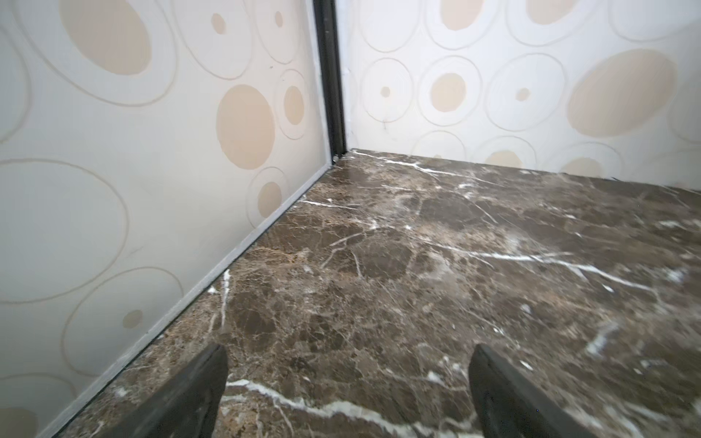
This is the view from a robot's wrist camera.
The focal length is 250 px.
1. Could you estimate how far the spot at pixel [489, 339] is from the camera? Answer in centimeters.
19.8 cm or so.
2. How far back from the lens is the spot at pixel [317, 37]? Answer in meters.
I'd say 0.433 m.
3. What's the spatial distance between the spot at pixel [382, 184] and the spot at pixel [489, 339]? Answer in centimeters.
approx 25.2 cm
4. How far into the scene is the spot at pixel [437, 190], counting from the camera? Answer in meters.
Close to 0.369 m.
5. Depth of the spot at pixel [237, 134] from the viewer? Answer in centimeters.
I'd estimate 33.1 cm.
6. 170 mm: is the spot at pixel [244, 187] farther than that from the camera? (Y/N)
Y
